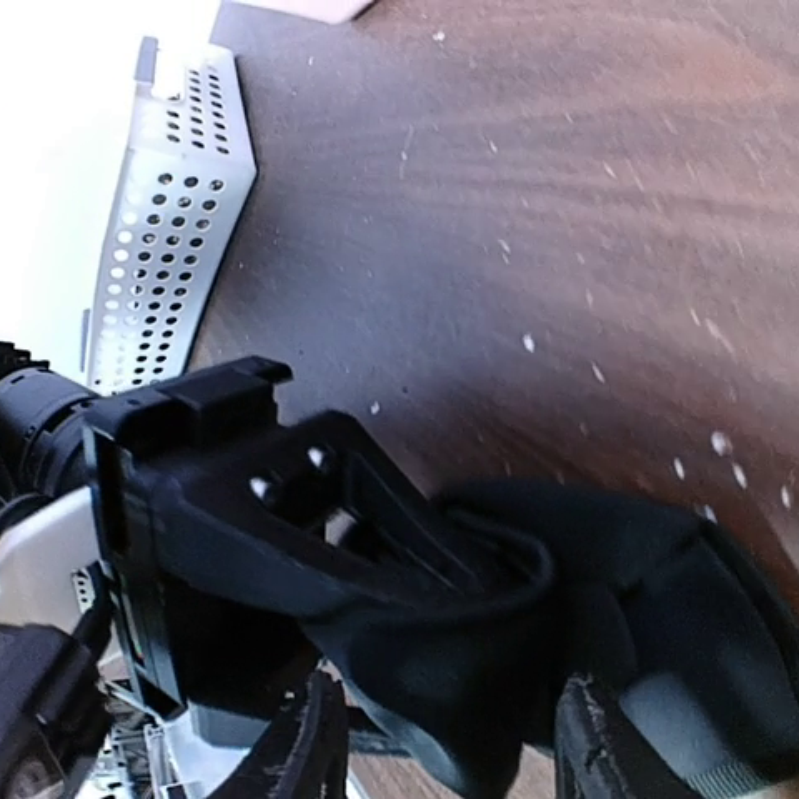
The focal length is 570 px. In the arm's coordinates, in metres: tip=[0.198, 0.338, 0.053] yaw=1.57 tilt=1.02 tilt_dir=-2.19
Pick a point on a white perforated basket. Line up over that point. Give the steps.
White perforated basket: pixel (188, 170)
Going straight down, the gripper lands at: (559, 660)
Gap right in the picture ≈ -0.214 m
Gap up in the picture ≈ 0.201 m
Picture right, in the arm's axes = (cos(yaw), sin(yaw)) = (cos(1.57), sin(1.57)) = (0.001, 1.000)
Picture up, in the arm's axes = (-sin(yaw), cos(yaw)) = (-1.000, 0.001)
Move = gap right · picture right + gap up · picture up = -0.214 · (0.001, 1.000) + 0.201 · (-1.000, 0.001) = (-0.201, -0.214) m
Goal = tip + move = (0.198, 0.338) + (-0.201, -0.214) = (-0.003, 0.124) m
Distance to move = √((-0.201)² + (-0.214)²) = 0.294 m
Lined up to begin with (within 0.02 m)? 0.294 ≥ 0.02, so no
